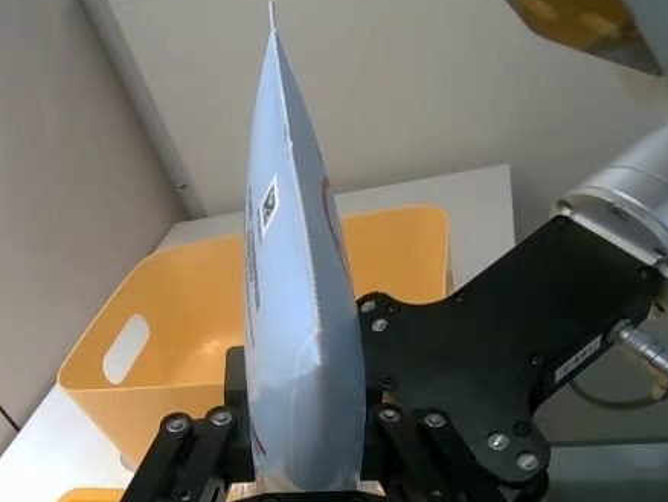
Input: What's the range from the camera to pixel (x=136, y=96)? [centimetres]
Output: Roughly 86.8 cm from the viewpoint.
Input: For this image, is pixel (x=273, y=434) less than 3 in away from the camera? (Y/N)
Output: N
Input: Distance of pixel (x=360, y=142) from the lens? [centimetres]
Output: Pixel (x=360, y=142) sits about 84.8 cm away.
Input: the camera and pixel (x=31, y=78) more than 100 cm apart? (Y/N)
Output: N
